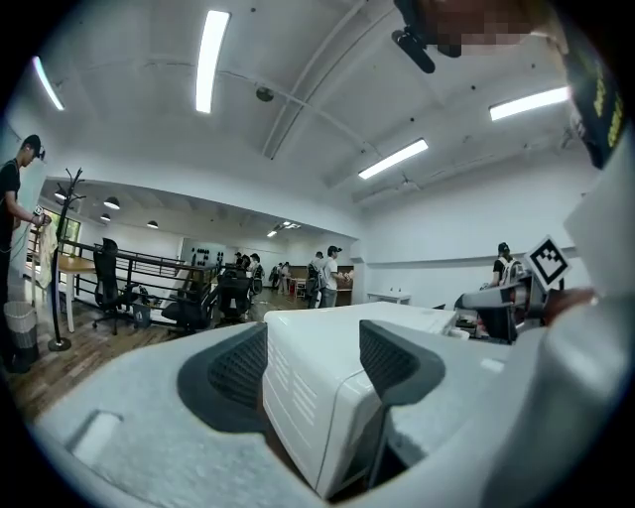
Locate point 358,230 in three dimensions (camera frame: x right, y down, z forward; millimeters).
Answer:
(1173, -569, 4151)

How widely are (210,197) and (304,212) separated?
187.6cm

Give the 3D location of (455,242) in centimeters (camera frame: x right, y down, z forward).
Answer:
(263.4, -15.3, 224.9)

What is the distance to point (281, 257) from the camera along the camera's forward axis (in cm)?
546.8

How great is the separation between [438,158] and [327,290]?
3.41 meters

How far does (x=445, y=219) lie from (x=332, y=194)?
8.751ft

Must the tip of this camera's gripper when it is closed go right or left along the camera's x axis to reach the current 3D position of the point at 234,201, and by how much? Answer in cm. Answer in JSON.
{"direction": "left", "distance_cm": 151.4}

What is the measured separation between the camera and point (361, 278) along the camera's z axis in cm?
400.4

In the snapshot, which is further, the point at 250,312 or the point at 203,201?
the point at 250,312

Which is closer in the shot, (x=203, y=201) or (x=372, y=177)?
(x=203, y=201)

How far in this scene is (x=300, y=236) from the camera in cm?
556.5

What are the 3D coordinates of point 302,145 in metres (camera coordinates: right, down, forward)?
(-0.300, -2.069, 2.576)

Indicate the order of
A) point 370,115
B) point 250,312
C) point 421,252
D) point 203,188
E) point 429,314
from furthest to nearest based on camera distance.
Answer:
point 250,312, point 421,252, point 203,188, point 370,115, point 429,314

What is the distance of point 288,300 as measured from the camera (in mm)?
5293

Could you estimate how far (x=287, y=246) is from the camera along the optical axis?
5.55 metres

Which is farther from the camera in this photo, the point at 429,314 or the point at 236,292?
the point at 236,292

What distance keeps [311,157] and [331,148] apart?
0.51 meters

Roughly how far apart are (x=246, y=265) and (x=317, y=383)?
4.57 metres

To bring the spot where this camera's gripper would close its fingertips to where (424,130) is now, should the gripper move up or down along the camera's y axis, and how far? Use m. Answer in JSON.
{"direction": "up", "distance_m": 2.025}

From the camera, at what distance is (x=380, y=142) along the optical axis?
2.25m

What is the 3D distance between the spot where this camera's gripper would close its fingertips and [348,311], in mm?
272

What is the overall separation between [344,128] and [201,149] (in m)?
2.60

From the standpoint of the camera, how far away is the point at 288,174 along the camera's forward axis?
3069 millimetres

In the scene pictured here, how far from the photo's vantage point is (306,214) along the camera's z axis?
3267 millimetres

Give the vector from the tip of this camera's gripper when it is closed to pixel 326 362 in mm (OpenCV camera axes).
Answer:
(2, 59, 19)

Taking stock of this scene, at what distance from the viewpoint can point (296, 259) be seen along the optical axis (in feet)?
18.28

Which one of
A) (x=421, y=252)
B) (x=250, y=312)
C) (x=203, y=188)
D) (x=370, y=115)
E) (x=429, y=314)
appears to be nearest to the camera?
(x=429, y=314)
